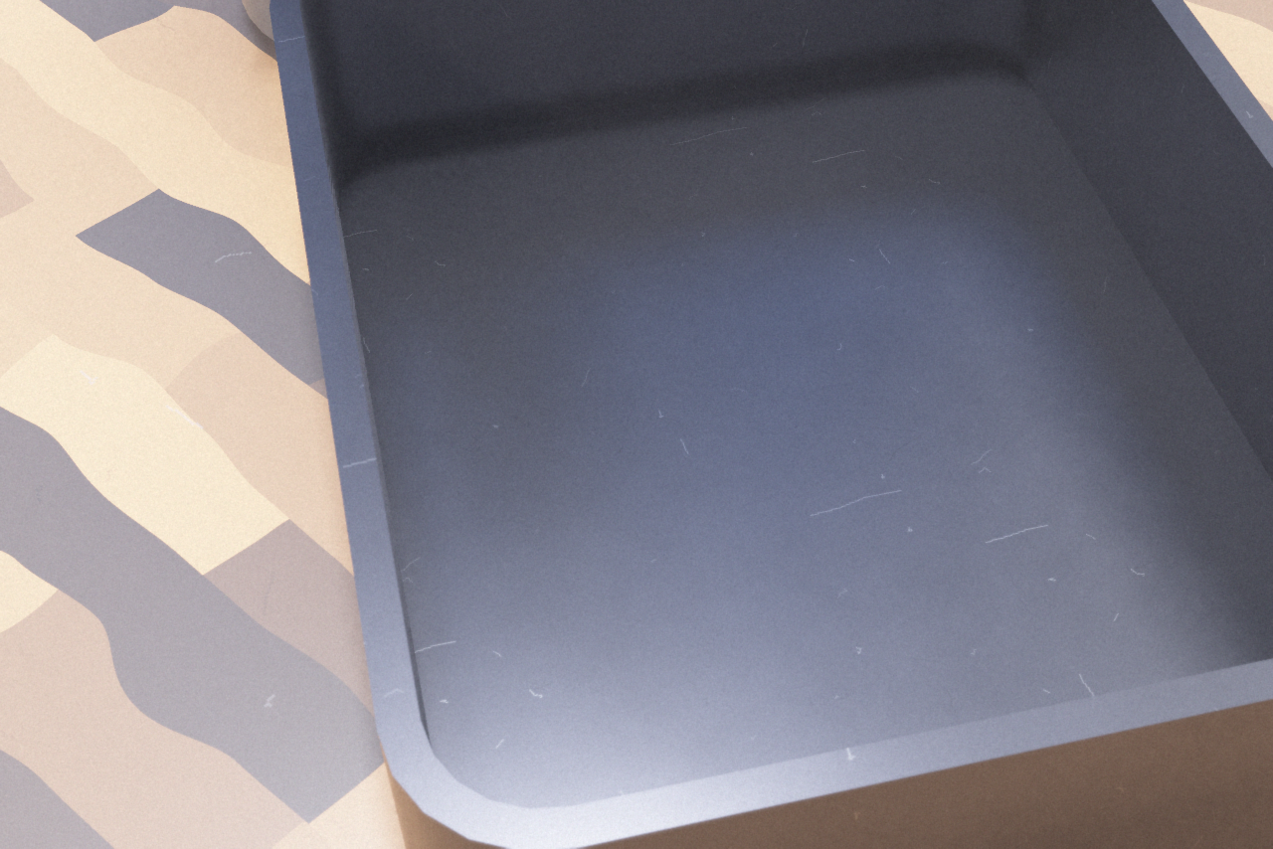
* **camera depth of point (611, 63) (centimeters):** 51.9
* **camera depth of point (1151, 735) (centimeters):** 31.0
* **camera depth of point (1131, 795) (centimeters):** 32.7
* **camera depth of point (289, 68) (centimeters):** 43.6
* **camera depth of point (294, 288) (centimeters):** 48.7
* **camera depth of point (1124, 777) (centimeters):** 32.0
